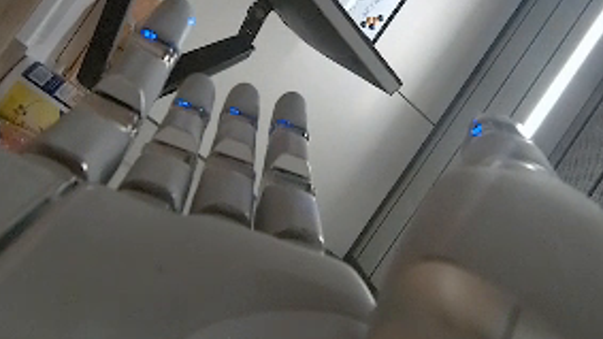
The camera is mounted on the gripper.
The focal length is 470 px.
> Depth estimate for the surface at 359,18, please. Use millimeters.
Its depth is about 2100 millimeters.
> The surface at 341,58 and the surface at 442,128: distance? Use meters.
Close to 2.001 meters.
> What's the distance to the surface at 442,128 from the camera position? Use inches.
About 100.6 inches.
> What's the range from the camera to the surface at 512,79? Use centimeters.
229.7 centimeters or so.
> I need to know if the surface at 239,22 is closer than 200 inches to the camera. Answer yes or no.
Yes.
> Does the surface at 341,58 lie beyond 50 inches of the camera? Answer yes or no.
No.
